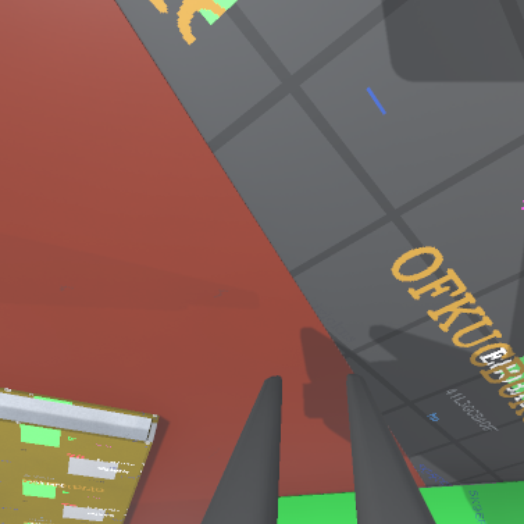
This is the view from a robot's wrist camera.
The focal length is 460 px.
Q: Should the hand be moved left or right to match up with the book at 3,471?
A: Left.
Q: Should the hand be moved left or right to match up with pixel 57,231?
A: Left.
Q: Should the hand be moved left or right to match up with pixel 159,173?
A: Left.
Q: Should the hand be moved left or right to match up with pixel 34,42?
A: Left.
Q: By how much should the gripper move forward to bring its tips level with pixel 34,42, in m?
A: About 0.026 m.
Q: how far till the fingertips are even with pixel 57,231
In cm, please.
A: About 2.6 cm.
